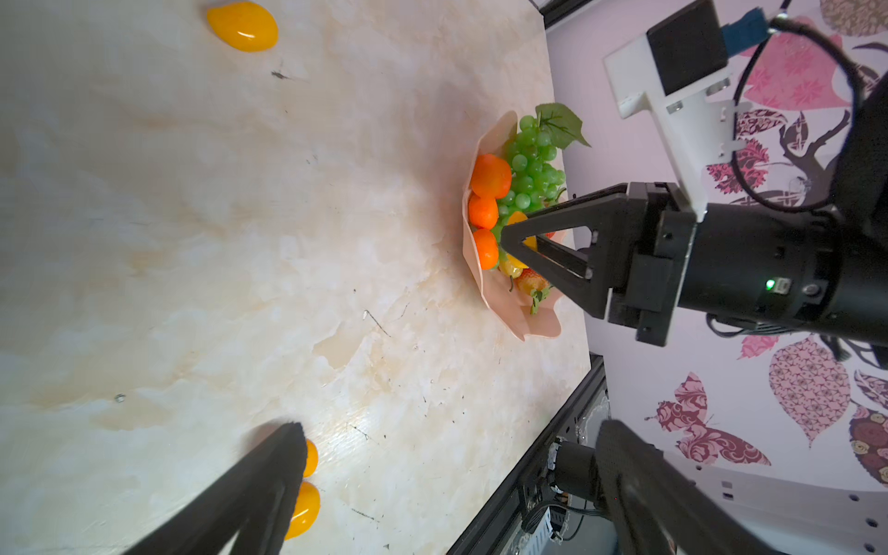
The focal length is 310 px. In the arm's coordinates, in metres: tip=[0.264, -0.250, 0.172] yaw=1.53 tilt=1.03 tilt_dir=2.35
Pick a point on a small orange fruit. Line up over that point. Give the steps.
Small orange fruit: pixel (491, 176)
Where the gripper would land: (261, 389)
Offset right in the image ≈ 0.173 m
Offset up in the image ≈ 0.179 m
Image right, in the arm's axes = (cos(yaw), sin(yaw)) = (cos(1.53), sin(1.53)) = (0.041, 0.999)
Image up, in the arm's axes = (-sin(yaw), cos(yaw)) = (-0.999, 0.041)
Move = offset right · image right + offset up · image up = 0.173 · (0.041, 0.999) + 0.179 · (-0.999, 0.041) = (-0.172, 0.180) m
New position = tip + move = (0.264, -0.250) + (-0.172, 0.180) = (0.092, -0.070) m
Distance to move = √((-0.172)² + 0.180²) = 0.249 m
Already lined up (within 0.02 m)? 0.249 ≥ 0.02, so no
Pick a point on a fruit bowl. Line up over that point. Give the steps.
Fruit bowl: pixel (510, 303)
Where the gripper would land: (261, 389)
Offset right in the image ≈ 0.271 m
Offset up in the image ≈ 0.067 m
Image right, in the arm's axes = (cos(yaw), sin(yaw)) = (cos(1.53), sin(1.53)) = (0.041, 0.999)
Image up, in the arm's axes = (-sin(yaw), cos(yaw)) = (-0.999, 0.041)
Move = offset right · image right + offset up · image up = 0.271 · (0.041, 0.999) + 0.067 · (-0.999, 0.041) = (-0.056, 0.273) m
New position = tip + move = (0.264, -0.250) + (-0.056, 0.273) = (0.208, 0.023) m
Distance to move = √((-0.056)² + 0.273²) = 0.279 m
Already lined up (within 0.02 m)? 0.279 ≥ 0.02, so no
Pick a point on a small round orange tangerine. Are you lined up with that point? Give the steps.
Small round orange tangerine: pixel (485, 241)
Where the gripper would land: (261, 389)
Offset right in the image ≈ 0.195 m
Offset up in the image ≈ 0.124 m
Image right, in the arm's axes = (cos(yaw), sin(yaw)) = (cos(1.53), sin(1.53)) = (0.041, 0.999)
Image up, in the arm's axes = (-sin(yaw), cos(yaw)) = (-0.999, 0.041)
Move = offset right · image right + offset up · image up = 0.195 · (0.041, 0.999) + 0.124 · (-0.999, 0.041) = (-0.116, 0.200) m
New position = tip + move = (0.264, -0.250) + (-0.116, 0.200) = (0.148, -0.050) m
Distance to move = √((-0.116)² + 0.200²) = 0.231 m
Lined up (within 0.02 m)? 0.231 ≥ 0.02, so no
